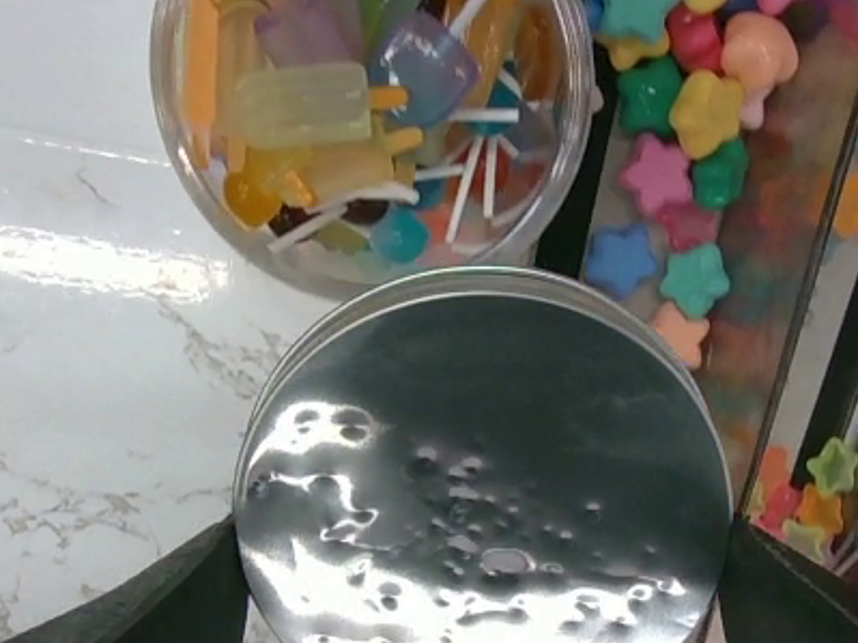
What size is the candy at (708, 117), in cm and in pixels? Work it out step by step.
True span ≈ 2.1 cm
Opposite edges: (673, 104), (740, 129)
Apparent span = sqrt((740 - 673)^2 + (129 - 104)^2) = 72 px
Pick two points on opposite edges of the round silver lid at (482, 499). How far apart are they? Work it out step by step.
True span ≈ 7.9 cm
Opposite edges: (233, 499), (730, 499)
Apparent span = 730 - 233 = 497 px
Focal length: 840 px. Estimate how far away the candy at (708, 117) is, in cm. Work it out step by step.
Distance from the camera = focal length * true span / apparent span = 840 * 2.1 / 72 = 24.5 cm
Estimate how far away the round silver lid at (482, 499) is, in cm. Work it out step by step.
Distance from the camera = focal length * true span / apparent span = 840 * 7.9 / 497 = 13.4 cm
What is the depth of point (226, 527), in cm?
13.9
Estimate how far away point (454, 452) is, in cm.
12.9
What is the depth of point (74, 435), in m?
0.265
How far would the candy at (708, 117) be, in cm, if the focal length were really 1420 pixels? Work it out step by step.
Distance from the camera = focal length * true span / apparent span = 1420 * 2.1 / 72 = 41.4 cm
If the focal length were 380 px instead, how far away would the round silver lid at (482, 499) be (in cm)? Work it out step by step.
Distance from the camera = focal length * true span / apparent span = 380 * 7.9 / 497 = 6.0 cm
